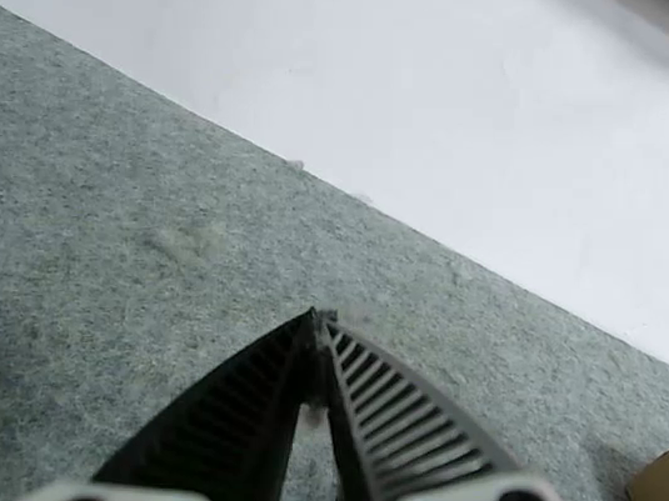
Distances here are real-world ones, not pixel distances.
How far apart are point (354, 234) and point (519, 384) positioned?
158 millimetres

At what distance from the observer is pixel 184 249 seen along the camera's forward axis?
321 millimetres

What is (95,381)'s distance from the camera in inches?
9.16

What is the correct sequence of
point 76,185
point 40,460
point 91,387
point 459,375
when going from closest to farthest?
point 40,460 → point 91,387 → point 76,185 → point 459,375

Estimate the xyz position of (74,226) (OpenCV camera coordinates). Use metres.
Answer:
(-0.135, -0.012, 0.292)

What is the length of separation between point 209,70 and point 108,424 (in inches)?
11.69

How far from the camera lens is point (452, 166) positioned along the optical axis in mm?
455

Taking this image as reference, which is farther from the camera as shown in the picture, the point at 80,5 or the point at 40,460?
the point at 80,5

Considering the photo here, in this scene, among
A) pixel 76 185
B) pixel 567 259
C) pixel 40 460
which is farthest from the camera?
pixel 567 259

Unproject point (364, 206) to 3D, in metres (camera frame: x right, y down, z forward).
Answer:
(0.025, -0.037, 0.473)

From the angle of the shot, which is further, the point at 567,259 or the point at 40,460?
the point at 567,259

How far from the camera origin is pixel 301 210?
0.418 m

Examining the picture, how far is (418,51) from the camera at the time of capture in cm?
41.2

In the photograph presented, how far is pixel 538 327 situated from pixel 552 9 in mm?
240

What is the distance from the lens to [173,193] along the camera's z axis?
35.6 cm

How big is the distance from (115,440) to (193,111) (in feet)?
0.975

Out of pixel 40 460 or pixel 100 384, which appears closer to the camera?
pixel 40 460

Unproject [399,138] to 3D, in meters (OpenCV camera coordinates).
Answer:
(0.052, -0.089, 0.447)

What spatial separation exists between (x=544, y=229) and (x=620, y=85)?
0.408 ft

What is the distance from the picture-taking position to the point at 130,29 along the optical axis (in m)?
0.424

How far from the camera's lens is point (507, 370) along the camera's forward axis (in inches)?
15.35

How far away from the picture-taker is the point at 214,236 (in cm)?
34.3

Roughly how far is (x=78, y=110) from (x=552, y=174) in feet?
1.156
